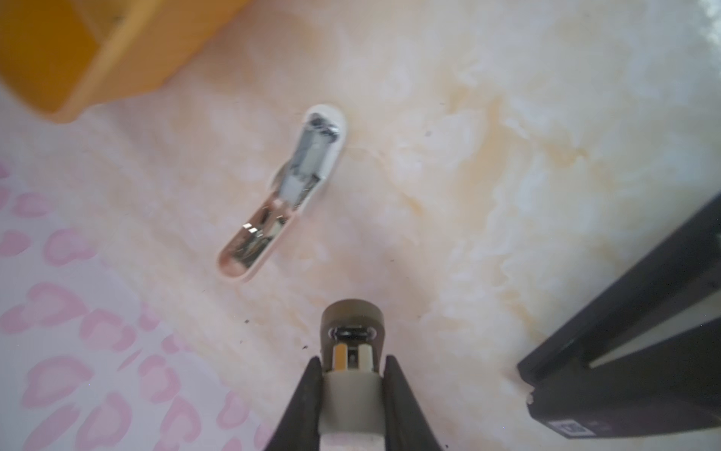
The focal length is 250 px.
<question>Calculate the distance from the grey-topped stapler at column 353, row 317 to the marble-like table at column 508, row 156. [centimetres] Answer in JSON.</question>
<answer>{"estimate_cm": 10.3}</answer>
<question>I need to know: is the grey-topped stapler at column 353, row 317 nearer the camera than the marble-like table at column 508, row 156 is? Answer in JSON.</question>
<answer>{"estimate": true}</answer>
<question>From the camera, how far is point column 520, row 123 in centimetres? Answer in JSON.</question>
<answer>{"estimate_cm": 11.8}</answer>
